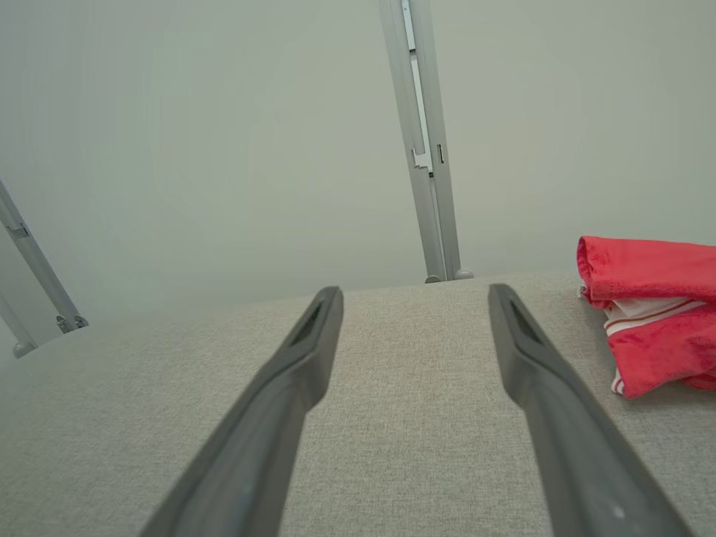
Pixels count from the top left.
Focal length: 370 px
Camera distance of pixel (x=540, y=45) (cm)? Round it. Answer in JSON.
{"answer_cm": 56}
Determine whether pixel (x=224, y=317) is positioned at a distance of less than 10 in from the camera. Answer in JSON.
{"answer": false}
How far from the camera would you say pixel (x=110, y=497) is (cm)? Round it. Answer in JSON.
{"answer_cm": 28}
